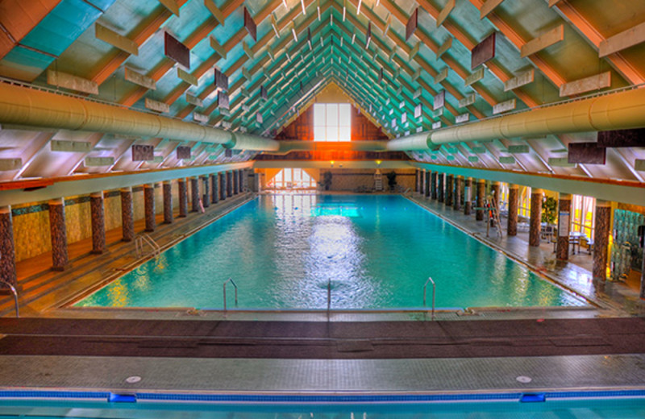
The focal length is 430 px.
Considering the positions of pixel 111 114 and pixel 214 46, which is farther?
pixel 214 46

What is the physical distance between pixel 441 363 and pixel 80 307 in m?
8.94

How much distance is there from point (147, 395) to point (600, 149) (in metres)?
11.4

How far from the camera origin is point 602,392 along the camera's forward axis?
23.1ft

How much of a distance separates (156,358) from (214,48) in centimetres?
988

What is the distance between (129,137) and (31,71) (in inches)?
242

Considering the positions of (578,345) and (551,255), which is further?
(551,255)

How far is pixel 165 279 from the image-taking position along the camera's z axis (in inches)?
563

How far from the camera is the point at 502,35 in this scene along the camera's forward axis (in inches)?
435

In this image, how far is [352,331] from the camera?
9406mm

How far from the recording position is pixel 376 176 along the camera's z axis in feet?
151

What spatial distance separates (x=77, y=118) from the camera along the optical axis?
29.5 ft

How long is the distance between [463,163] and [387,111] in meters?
7.60

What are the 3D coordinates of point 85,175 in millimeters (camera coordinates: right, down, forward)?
(-8266, -1193, 14898)

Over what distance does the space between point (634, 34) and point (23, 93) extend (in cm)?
1050

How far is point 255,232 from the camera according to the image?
2308 centimetres

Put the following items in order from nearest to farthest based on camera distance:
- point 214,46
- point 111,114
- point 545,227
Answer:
point 111,114 → point 214,46 → point 545,227

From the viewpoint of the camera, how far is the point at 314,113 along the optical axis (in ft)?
143

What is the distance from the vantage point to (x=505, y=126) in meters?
12.6

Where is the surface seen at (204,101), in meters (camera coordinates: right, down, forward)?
(-5.06, -4.61, 18.33)

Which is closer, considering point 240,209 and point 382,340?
point 382,340

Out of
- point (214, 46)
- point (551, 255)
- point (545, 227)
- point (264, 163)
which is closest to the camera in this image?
point (214, 46)

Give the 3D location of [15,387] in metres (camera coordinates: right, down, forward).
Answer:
(-5.17, 3.01, 7.21)
